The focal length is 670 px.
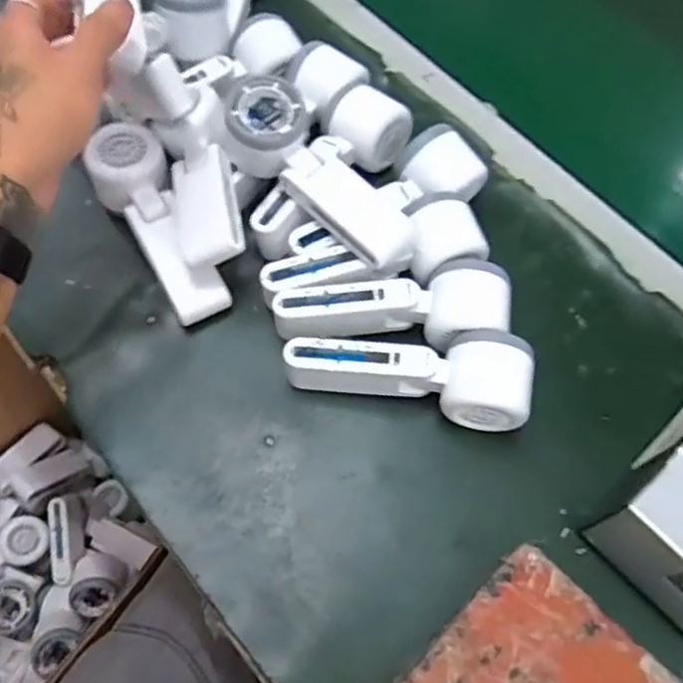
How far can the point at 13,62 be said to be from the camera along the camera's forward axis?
0.362 metres

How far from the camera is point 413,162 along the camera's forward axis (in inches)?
20.65

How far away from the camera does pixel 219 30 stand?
570 millimetres

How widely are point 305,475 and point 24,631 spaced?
0.548 m

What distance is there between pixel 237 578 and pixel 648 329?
34.9 centimetres

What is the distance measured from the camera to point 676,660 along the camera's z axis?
42.3 centimetres

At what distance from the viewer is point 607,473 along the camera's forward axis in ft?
1.515

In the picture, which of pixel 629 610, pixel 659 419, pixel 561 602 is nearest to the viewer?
pixel 561 602

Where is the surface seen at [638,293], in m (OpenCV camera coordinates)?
(0.232, -0.038, 0.528)

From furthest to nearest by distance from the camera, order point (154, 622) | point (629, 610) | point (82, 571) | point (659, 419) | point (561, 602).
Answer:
point (82, 571)
point (154, 622)
point (659, 419)
point (629, 610)
point (561, 602)

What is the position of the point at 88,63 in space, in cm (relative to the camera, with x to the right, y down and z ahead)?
(-14.1, -15.5, 37.7)

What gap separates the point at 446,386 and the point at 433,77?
1.092ft

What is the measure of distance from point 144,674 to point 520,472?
1.050 ft

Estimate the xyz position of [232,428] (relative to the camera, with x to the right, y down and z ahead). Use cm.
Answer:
(-7.8, 6.2, 48.0)

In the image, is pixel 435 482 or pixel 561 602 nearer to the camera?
pixel 561 602

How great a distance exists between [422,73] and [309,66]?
0.131m

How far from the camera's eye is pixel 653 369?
0.495 metres

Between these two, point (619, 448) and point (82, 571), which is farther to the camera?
point (82, 571)

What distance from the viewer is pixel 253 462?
47.0cm

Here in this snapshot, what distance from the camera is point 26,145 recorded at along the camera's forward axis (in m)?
0.356

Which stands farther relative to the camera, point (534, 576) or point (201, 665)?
point (201, 665)

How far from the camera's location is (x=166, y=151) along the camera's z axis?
1.716 ft

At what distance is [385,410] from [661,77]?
1066mm
